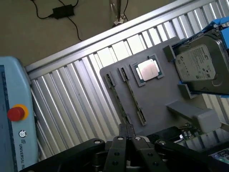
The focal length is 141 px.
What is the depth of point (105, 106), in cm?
34.8
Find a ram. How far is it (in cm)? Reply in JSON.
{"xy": [118, 101], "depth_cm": 33.5}
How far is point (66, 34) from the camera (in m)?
1.168
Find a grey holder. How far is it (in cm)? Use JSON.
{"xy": [157, 95], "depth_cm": 33.9}
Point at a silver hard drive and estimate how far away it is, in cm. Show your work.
Location: (198, 66)
Opposite edges: (195, 38), (211, 92)
Size in the image = √((211 − 195)² + (92 − 38)²) = 56 px
Physical size ≈ 9.9 cm
Depth = focal length × physical size / size in the image = 141 × 9.9 / 56 = 24.9 cm
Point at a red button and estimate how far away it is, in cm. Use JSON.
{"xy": [16, 118], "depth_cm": 28.9}
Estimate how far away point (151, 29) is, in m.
0.341
